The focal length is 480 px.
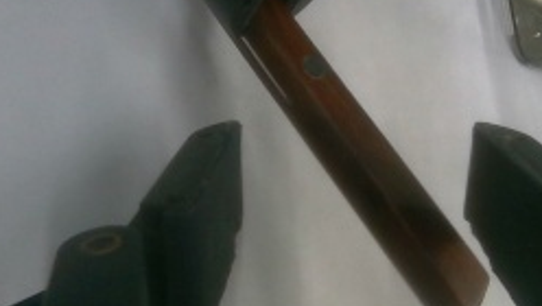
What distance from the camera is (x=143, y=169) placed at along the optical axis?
0.116m

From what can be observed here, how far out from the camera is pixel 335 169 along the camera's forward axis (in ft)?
0.324

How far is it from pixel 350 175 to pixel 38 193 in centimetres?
6.5

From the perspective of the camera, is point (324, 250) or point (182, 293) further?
point (324, 250)

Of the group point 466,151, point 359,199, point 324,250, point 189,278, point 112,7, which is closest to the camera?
point 189,278

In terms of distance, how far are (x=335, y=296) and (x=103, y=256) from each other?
0.093 metres

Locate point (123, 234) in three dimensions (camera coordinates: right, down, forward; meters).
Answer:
(-0.019, 0.010, 0.064)

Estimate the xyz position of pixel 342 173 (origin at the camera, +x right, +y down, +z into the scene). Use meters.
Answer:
(0.015, 0.004, 0.098)

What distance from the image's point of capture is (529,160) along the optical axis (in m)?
0.073

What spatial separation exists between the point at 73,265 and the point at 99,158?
56 millimetres

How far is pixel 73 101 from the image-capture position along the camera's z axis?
4.34 inches

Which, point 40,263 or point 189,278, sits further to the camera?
point 40,263

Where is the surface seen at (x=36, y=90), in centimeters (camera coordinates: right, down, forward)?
(-5.1, -1.4, 10.7)

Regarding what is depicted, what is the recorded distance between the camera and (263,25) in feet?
0.336

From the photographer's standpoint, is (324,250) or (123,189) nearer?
(123,189)

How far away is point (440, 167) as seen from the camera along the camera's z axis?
176mm

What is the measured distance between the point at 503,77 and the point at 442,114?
5.6 centimetres

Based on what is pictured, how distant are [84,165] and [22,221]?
1.6 centimetres

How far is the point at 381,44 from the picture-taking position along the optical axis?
0.559 feet

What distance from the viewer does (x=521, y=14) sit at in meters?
0.219

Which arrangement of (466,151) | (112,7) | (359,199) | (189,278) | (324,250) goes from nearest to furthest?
1. (189,278)
2. (359,199)
3. (112,7)
4. (324,250)
5. (466,151)

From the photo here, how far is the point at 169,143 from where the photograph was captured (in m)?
0.121

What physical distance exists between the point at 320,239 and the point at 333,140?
0.051 metres
